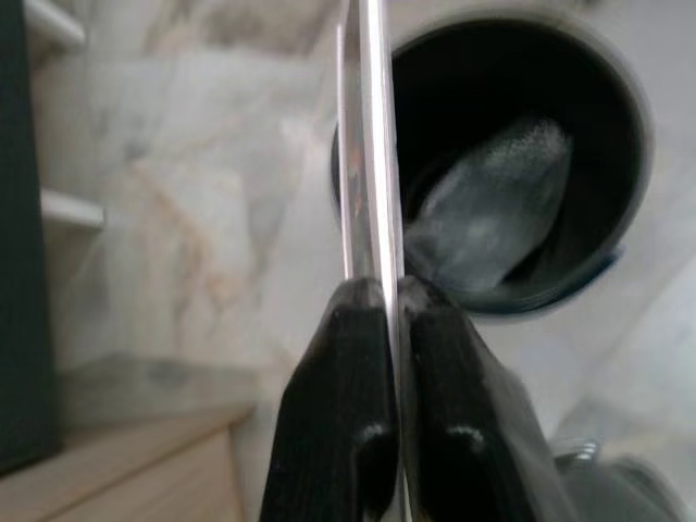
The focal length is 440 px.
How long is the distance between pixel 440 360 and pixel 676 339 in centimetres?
71.7

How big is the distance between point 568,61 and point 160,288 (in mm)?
755

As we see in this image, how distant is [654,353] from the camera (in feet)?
2.034

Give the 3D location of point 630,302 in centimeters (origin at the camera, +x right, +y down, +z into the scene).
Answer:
(40.4, 6.1, 63.6)

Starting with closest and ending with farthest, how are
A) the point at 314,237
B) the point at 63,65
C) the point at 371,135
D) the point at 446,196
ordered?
the point at 371,135
the point at 446,196
the point at 314,237
the point at 63,65

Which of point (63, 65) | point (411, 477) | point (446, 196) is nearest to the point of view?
point (411, 477)

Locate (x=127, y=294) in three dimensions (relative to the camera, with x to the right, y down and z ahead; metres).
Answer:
(-0.438, 0.065, 0.856)

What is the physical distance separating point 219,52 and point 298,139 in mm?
255

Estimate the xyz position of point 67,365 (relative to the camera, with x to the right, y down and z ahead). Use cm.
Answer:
(-56.4, 20.8, 86.8)

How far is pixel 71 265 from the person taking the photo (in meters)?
0.886

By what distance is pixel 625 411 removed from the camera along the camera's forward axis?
2.026ft

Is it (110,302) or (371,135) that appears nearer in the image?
(371,135)

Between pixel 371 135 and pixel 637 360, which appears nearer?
pixel 371 135

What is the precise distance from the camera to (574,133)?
19.42 inches

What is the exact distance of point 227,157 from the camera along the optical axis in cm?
84.1

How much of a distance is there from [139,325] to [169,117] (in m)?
0.413

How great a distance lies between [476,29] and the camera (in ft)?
1.450

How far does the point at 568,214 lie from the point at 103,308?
83.6 cm

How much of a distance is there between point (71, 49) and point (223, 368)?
75.9cm

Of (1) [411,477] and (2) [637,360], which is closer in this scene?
(1) [411,477]

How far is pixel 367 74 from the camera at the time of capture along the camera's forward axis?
10.6 centimetres

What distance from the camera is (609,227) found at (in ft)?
1.360

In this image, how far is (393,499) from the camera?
6.4 centimetres
